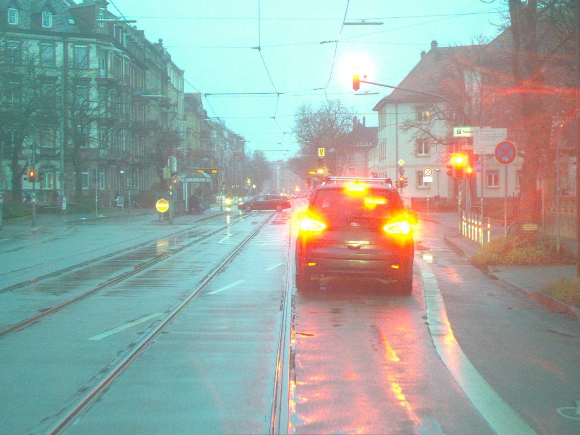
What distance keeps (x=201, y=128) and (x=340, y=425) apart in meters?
53.2

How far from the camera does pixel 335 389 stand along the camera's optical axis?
9870mm

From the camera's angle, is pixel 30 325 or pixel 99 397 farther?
pixel 30 325

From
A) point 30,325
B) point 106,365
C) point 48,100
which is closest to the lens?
point 106,365

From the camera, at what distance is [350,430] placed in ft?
26.9

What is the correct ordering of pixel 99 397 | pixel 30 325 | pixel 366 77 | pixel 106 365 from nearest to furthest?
1. pixel 99 397
2. pixel 106 365
3. pixel 30 325
4. pixel 366 77

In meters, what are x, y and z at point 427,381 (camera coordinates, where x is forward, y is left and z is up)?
(10.35, -1.15, -1.36)

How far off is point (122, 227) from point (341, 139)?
11599 millimetres

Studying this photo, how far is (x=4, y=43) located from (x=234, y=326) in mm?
59753

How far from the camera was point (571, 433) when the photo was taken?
8383mm

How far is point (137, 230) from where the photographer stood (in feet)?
200

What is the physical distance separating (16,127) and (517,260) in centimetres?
4908

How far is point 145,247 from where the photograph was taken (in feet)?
200

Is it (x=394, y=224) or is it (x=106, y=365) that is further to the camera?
(x=394, y=224)

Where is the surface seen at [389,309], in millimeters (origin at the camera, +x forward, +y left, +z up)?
(16497, -1324, -1216)

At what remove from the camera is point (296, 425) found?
8438 mm

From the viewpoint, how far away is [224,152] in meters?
61.2

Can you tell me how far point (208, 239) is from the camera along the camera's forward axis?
6118 cm

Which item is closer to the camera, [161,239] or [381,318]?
[381,318]

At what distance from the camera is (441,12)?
48.3 m

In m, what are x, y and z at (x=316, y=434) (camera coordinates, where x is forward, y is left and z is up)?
(8.03, -0.17, -1.39)

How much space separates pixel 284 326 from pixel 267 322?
19.6 inches

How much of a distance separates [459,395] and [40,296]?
1025 cm
